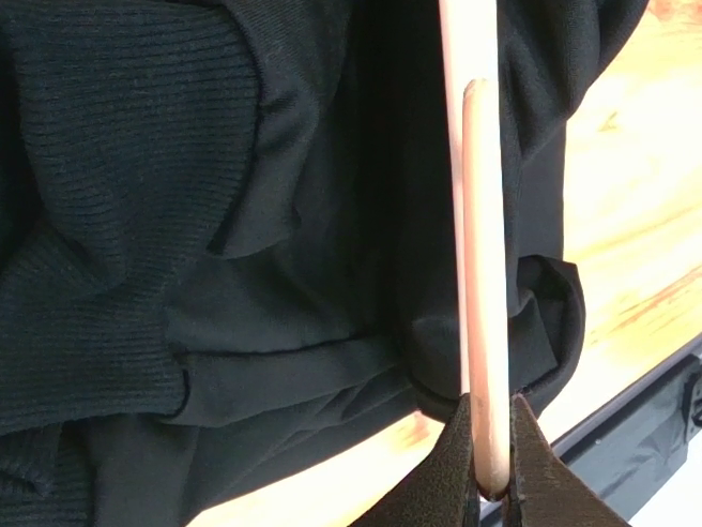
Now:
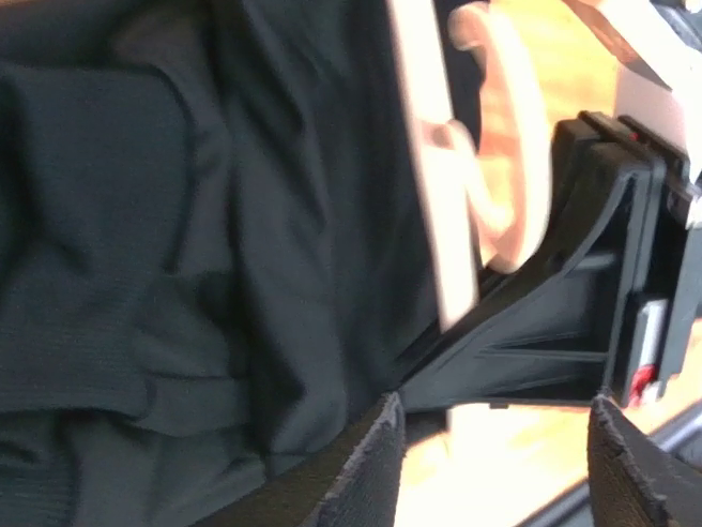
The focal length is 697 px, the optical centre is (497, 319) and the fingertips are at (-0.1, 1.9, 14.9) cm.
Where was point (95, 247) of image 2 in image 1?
[116, 244]
